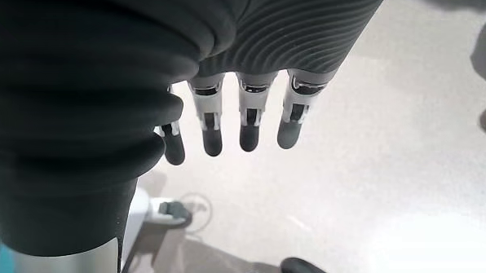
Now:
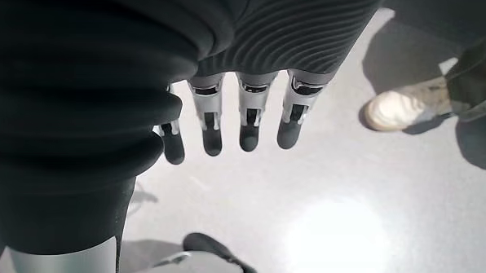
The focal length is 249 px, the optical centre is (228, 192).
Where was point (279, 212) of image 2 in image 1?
[387, 236]
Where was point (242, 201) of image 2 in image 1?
[342, 224]
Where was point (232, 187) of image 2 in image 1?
[330, 210]
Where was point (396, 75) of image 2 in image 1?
out of view
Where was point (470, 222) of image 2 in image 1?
out of view
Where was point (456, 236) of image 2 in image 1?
out of view
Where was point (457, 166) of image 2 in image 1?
out of view
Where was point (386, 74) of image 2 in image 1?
out of view
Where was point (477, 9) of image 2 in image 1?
out of view
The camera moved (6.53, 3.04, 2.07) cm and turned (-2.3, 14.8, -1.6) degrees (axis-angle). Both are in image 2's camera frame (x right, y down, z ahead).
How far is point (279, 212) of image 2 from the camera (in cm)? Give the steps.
Match in image 1: (387, 236)
Lens distortion: small
Without the rotation = (387, 236) rotated by (2.3, -14.8, 1.6) degrees = (306, 224)
Parallax in x = 306 - 279 = 27 px
Pixels from centre = 306 - 228 = 78 px
Depth = (focal length * move right - pixels from centre * move ahead) / parallax = (249 * 6.53 - 78 * 2.07) / 27 = (1625.97 - 161.46) / 27 = 1464.51 / 27 = 54.2 cm
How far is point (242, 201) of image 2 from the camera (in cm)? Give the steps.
Match in image 1: (342, 224)
Lens distortion: small
Without the rotation = (342, 224) rotated by (2.3, -14.8, 1.6) degrees = (270, 214)
Parallax in x = 270 - 242 = 28 px
Pixels from centre = 270 - 228 = 42 px
Depth = (focal length * move right - pixels from centre * move ahead) / parallax = (249 * 6.53 - 42 * 2.07) / 28 = (1625.97 - 86.94) / 28 = 1539.03 / 28 = 55.0 cm
